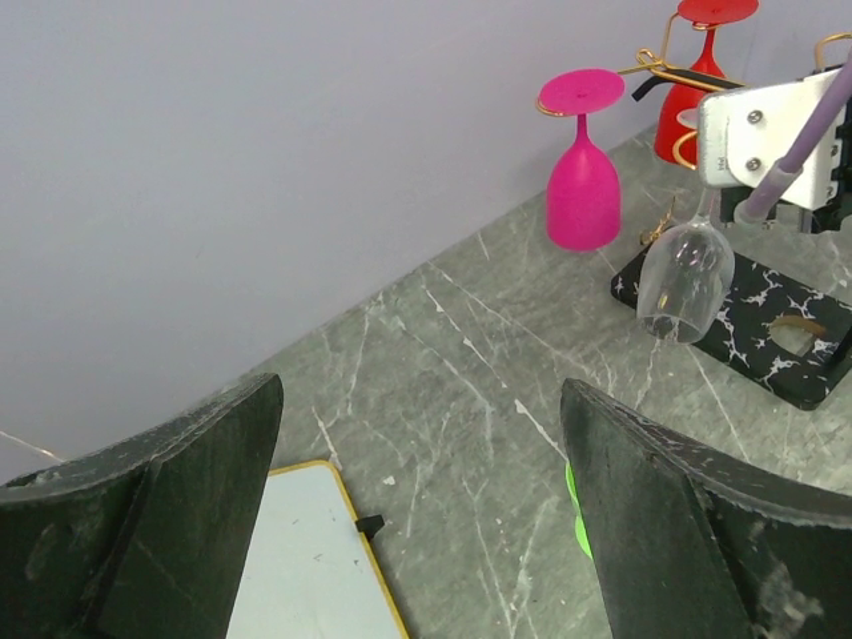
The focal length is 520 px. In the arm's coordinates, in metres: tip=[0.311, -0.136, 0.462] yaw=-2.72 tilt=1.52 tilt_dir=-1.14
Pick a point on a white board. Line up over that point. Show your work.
White board: pixel (312, 585)
Spot straight below the gripper: (537, 620)
Offset right in the image ~ -0.209 m
Offset up in the image ~ 0.027 m
Image right, in the arm's axes = (cos(yaw), sin(yaw)) = (cos(-2.72), sin(-2.72)) = (-0.912, -0.409)
Image up, in the arm's axes = (-sin(yaw), cos(yaw)) = (0.409, -0.912)
Move = offset right * image right + offset up * image up = -0.209 * (-0.912, -0.409) + 0.027 * (0.409, -0.912) = (0.202, 0.061) m
Target = tip + move = (0.311, -0.136) + (0.202, 0.061) = (0.513, -0.075) m
Length of the move = sqrt(0.202**2 + 0.061**2) = 0.211 m
Already lined up (within 0.02 m)? 0.211 >= 0.02, so no
